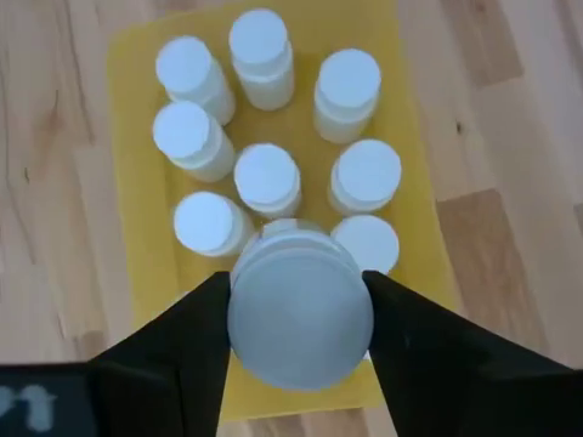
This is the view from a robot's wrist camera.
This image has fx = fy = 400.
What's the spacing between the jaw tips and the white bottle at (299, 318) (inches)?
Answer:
0.7 inches.
